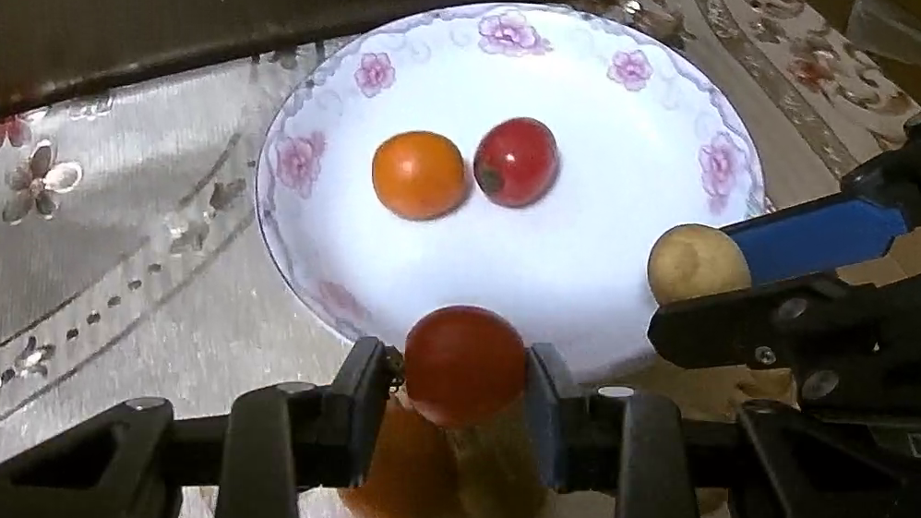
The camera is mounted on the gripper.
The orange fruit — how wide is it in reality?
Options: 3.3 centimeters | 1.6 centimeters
3.3 centimeters
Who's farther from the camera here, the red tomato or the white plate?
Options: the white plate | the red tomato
the white plate
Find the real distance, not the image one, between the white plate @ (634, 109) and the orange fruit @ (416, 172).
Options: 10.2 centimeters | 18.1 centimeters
10.2 centimeters
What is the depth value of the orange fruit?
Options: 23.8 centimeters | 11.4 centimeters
23.8 centimeters
